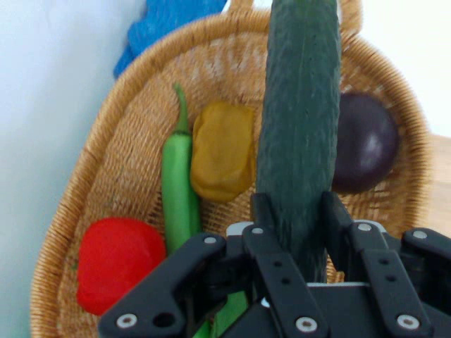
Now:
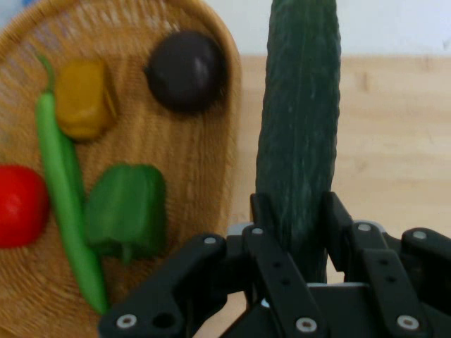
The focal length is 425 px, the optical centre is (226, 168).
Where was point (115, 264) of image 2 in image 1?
out of view
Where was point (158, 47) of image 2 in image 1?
hidden
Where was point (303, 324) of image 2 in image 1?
on the gripper
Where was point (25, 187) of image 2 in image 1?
[148, 253]
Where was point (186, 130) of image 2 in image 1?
hidden
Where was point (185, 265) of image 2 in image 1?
on the gripper
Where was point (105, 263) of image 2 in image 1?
out of view
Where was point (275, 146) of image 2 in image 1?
moved
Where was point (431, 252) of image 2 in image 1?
on the gripper
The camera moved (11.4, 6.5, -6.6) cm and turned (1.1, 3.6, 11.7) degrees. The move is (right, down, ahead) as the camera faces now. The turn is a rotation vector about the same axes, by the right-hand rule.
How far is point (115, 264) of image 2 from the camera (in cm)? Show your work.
Same point in image 1: out of view, so can't triangulate
Depth ≈ 41.0 cm
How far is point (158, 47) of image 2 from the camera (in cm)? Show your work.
Same point in image 1: hidden, so can't triangulate
Depth ≈ 41.1 cm
